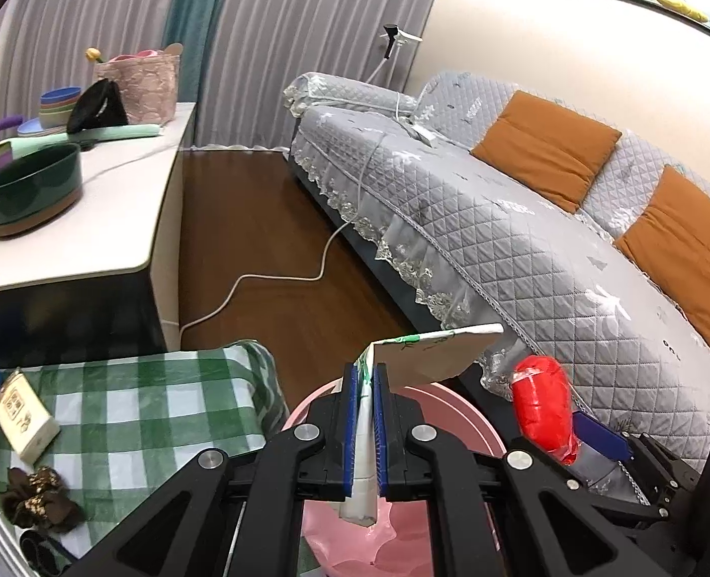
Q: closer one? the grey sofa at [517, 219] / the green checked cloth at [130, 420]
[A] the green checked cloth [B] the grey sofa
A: [A]
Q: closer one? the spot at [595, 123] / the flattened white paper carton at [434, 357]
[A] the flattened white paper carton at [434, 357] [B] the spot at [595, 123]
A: [A]
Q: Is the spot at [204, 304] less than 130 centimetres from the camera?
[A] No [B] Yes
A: [B]
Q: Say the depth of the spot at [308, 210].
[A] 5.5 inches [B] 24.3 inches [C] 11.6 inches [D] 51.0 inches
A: [D]
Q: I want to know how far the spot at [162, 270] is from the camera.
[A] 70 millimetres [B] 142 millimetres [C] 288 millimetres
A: [C]
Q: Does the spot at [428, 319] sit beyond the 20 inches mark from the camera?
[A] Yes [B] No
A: [A]
